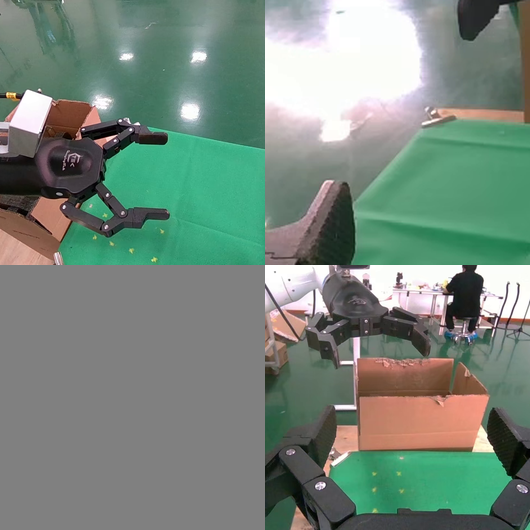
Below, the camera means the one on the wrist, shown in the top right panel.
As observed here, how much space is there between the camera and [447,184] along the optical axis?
955 mm

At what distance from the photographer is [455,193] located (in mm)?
928

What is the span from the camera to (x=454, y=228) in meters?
0.855

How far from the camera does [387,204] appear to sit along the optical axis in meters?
0.923
